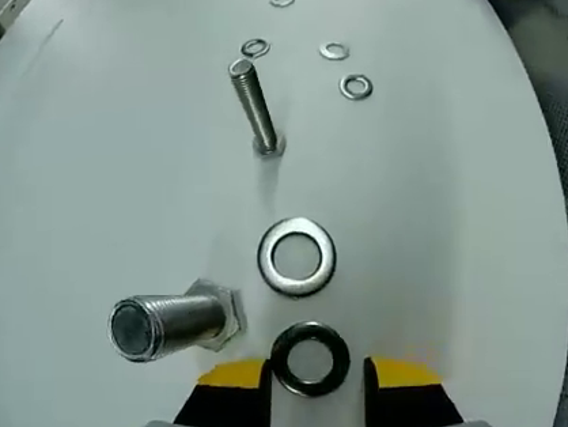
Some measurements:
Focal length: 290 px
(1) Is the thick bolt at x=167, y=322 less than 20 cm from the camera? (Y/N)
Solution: Y
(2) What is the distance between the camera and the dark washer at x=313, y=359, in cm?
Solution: Approx. 12.2 cm
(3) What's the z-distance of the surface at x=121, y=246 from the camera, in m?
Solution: Approx. 0.149 m
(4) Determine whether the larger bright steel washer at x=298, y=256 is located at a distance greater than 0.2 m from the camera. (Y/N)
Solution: N
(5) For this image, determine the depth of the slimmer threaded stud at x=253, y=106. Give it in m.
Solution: Approx. 0.109 m
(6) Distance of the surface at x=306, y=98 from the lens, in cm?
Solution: Approx. 15.8 cm
